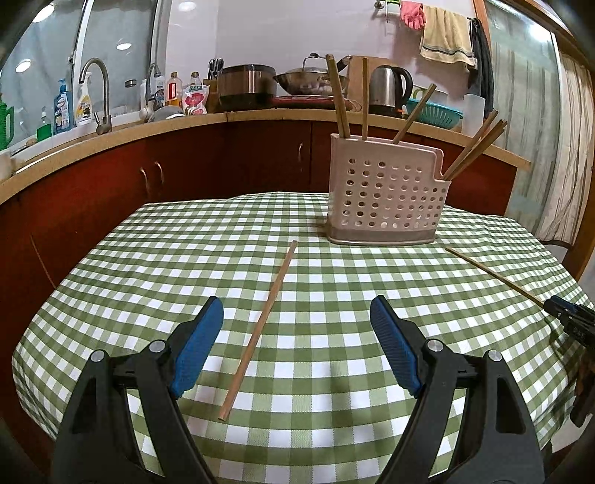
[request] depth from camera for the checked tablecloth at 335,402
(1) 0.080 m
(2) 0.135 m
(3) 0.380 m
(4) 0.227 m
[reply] 2
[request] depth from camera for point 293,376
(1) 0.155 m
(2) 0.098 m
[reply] 1
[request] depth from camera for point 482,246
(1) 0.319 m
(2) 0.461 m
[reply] 1
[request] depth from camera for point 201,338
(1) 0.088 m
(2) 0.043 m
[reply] 1
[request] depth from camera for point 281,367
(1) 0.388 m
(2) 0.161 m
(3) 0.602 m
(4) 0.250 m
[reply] 2
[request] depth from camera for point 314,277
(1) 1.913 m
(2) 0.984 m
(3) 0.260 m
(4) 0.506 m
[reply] 3
